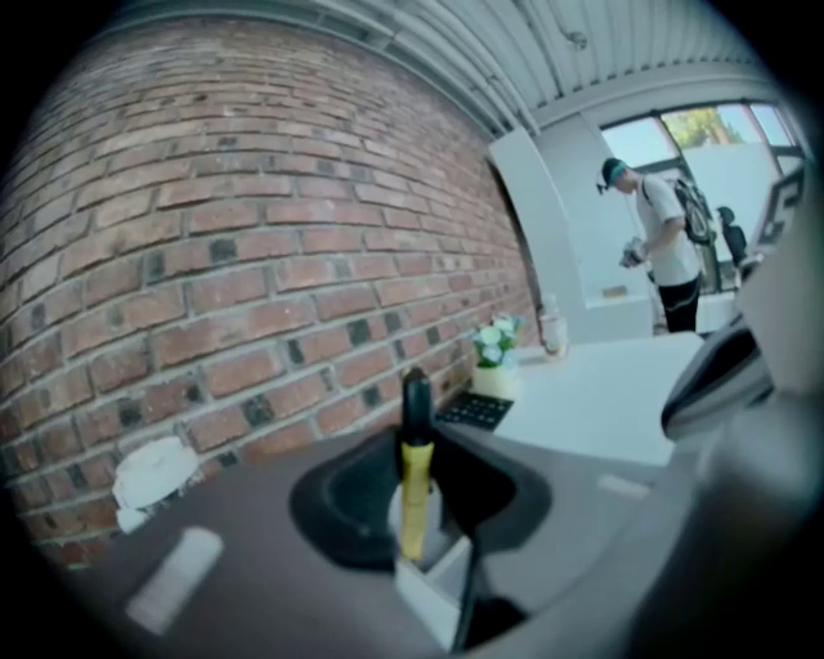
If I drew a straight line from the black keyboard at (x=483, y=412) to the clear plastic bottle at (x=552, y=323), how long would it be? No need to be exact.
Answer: Looks like 32 centimetres.
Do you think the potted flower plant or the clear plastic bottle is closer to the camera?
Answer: The potted flower plant, I think.
